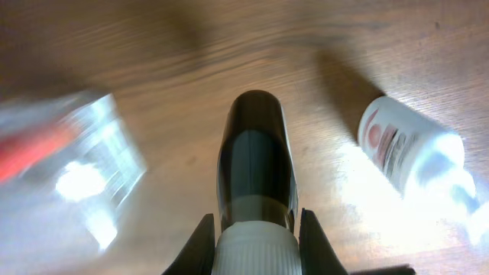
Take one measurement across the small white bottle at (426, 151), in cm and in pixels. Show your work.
Physical size ≈ 5.3 cm
Endpoints: (398, 191), (444, 127)
Size in pixels = √((444 − 398)² + (191 − 127)²) = 79 px
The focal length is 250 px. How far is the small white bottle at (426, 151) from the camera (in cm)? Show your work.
Distance = focal length × physical size / size in pixels = 250 × 5.3 / 79 = 16.8 cm
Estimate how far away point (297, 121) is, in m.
0.25
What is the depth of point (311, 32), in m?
0.22
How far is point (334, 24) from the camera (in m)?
0.21
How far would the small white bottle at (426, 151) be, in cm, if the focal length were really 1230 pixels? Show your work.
Distance = focal length × physical size / size in pixels = 1230 × 5.3 / 79 = 82.5 cm
